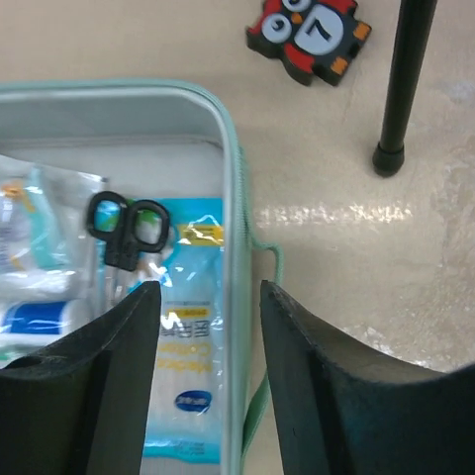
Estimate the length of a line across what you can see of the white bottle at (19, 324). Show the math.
Physical size ≈ 2.5 cm
Opposite edges: (18, 303), (21, 344)
Size in the image = √((21 − 18)² + (344 − 303)²) = 41 px
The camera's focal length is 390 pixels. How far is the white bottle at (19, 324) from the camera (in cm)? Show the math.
Depth = focal length × physical size / size in the image = 390 × 2.5 / 41 = 23.8 cm
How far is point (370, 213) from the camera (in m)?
0.26
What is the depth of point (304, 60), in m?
0.24
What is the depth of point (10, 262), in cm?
24.8
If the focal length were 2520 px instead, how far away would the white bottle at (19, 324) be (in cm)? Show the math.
Depth = focal length × physical size / size in the image = 2520 × 2.5 / 41 = 153.7 cm
